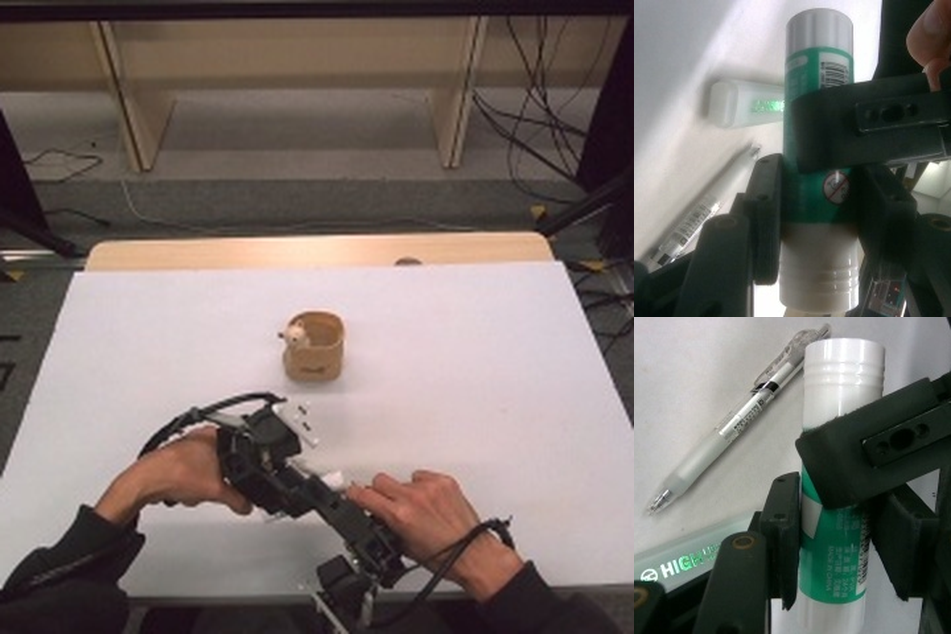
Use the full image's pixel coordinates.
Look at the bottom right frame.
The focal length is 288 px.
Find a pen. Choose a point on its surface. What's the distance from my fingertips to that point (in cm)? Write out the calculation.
Where the fingertips would meet: at (836, 494), depth ~ 11.4 cm
Pen: at (736, 423), depth ~ 15.6 cm
Forward = object depth - fingertip depth = 15.6 - 11.4 = 4.2 cm
Right of the fingertips ~ -5.1 cm
Down from the fingertips ~ -3.6 cm
Straight-line distance = sqrt(forward**2 + right**2 + down**2) = sqrt(4.2**2 + (-5.1)**2 + (-3.6)**2) = 7.5 cm
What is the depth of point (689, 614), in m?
0.062
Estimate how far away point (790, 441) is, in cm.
17.0
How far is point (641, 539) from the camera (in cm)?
14.7
